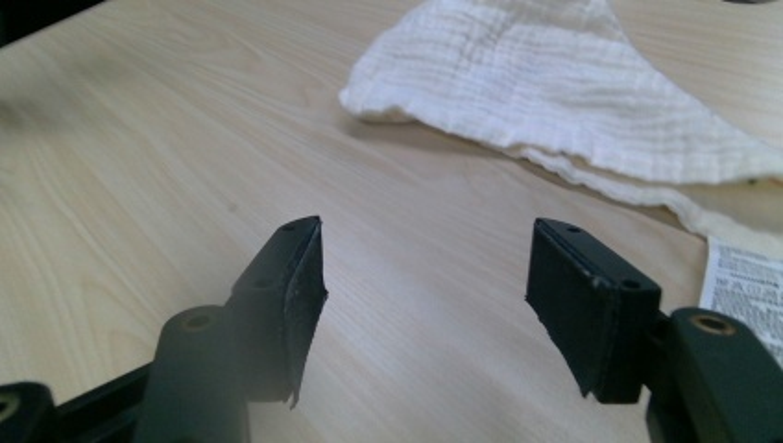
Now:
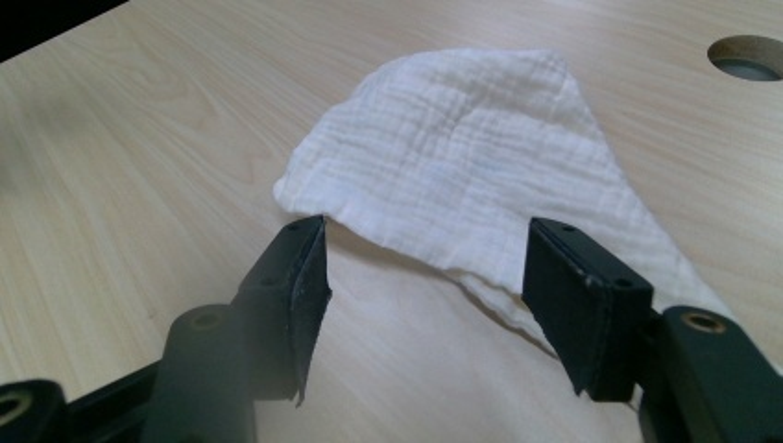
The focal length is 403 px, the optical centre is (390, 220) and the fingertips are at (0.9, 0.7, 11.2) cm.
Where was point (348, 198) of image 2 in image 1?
[411, 97]
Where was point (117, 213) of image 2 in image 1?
[179, 137]
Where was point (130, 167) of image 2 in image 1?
[183, 102]
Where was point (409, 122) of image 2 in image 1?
[458, 35]
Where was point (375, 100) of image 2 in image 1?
[425, 20]
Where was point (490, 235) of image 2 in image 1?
[541, 120]
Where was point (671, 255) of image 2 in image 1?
[705, 111]
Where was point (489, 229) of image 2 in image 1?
[539, 116]
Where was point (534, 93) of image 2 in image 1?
[567, 6]
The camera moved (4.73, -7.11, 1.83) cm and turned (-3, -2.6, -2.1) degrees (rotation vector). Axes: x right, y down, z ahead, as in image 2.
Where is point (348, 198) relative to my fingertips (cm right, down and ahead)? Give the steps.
Match in image 1: (411, 97)
Lens distortion: small
With the camera's turn undone = (411, 97) rotated by (3, 2.6, 2.1) degrees = (435, 74)
Shift in y = 74 − 198 = -124 px
Pixels from centre = 74 − 220 = -146 px
Depth = (focal length × move down − pixels from centre × move ahead) ÷ shift = (403 × (-7.11) − (-146) × 1.83) ÷ (-124) = (-2865.33 − (-267.18)) ÷ (-124) = -2598.15 ÷ (-124) = 21.0 cm
Right of the camera = (x − centre x) × depth ÷ focal length = (348 − 390) × 21.0 ÷ 403 = -2.2 cm
Down from the camera = (y − centre y) × depth ÷ focal length = (198 − 220) × 21.0 ÷ 403 = -1.1 cm
Offset = (right, down, depth) − fingertips = (-2.2, -1.1, 21.0) − (0.9, 0.7, 11.2) = (-3.1, -1.8, 9.8) cm
Would the fingertips close on that exact spot? no
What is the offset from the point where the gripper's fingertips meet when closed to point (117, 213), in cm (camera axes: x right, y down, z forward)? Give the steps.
Match in image 1: (179, 137)
Lens distortion: small
With the camera's turn undone = (179, 137) rotated by (3, 2.6, 2.1) degrees = (203, 110)
Shift in y = 110 − 213 = -103 px
Pixels from centre = 110 − 220 = -110 px
Depth = (focal length × move down − pixels from centre × move ahead) ÷ shift = (403 × (-7.11) − (-110) × 1.83) ÷ (-103) = (-2865.33 − (-201.3)) ÷ (-103) = -2664.03 ÷ (-103) = 25.9 cm
Right of the camera ≈ -17.8 cm
Down from the camera ≈ -0.5 cm
Offset = (right, down, depth) − fingertips = (-17.8, -0.5, 25.9) − (0.9, 0.7, 11.2) = (-18.7, -1.2, 14.7) cm
Would the fingertips close on that exact spot? no
